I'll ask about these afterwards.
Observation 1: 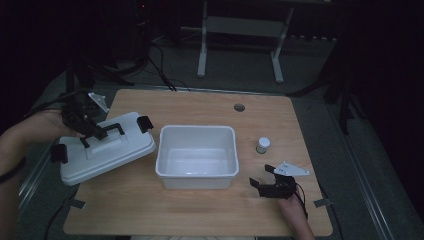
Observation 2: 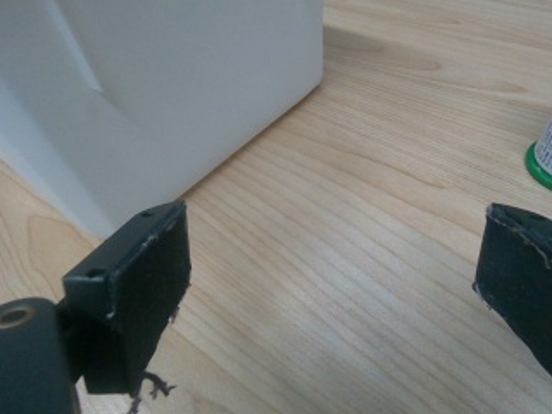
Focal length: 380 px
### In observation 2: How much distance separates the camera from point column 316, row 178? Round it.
about 0.18 m

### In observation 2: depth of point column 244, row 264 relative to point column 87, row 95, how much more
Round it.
about 0.03 m

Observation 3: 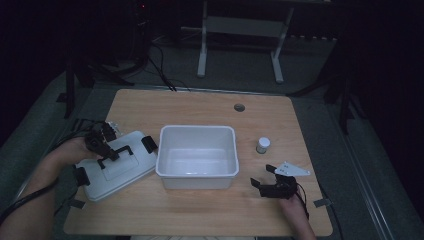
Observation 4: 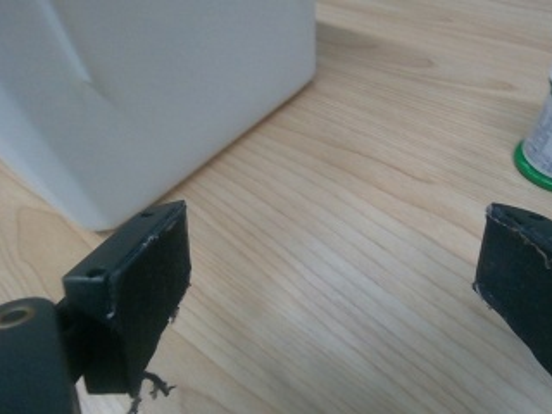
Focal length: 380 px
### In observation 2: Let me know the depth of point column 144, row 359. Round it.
about 0.07 m

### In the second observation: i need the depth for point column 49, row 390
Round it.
about 0.05 m

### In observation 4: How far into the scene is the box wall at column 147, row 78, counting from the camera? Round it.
about 0.14 m

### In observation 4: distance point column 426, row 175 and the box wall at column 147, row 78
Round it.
about 0.12 m

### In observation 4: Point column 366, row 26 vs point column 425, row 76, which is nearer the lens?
point column 425, row 76

